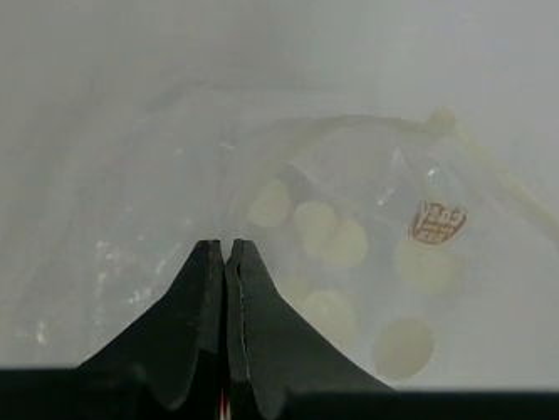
Which is farther away in this picture, the spot at [113, 360] or the spot at [376, 276]?
a) the spot at [376, 276]
b) the spot at [113, 360]
a)
What's the distance to the spot at [250, 229] from the camera position?
a) 384 mm
b) 740 mm
c) 1426 mm
a)
need distance the spot at [445, 278] to the spot at [553, 71]
a) 73 mm
b) 154 mm
b)
